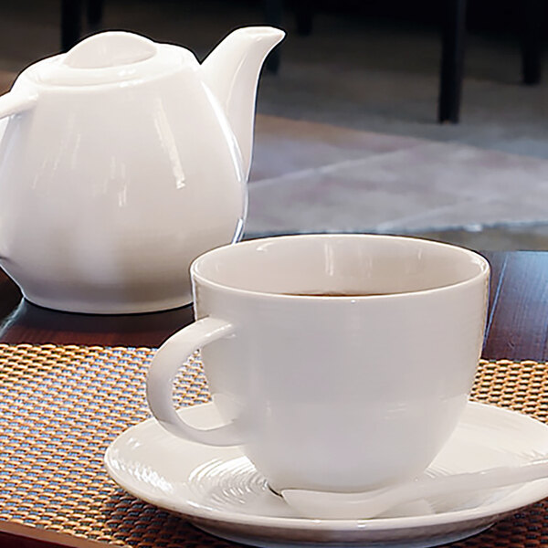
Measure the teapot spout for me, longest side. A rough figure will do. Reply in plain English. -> I make the teapot spout about 7 cm.
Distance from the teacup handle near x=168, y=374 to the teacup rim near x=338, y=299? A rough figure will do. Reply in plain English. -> My estimate is 5 cm.
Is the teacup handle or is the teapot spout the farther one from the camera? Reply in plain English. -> I think the teapot spout.
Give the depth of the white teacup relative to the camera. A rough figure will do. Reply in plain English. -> The camera is 53 cm from the white teacup.
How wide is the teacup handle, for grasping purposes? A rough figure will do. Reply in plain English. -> I'd put it at 3 cm.
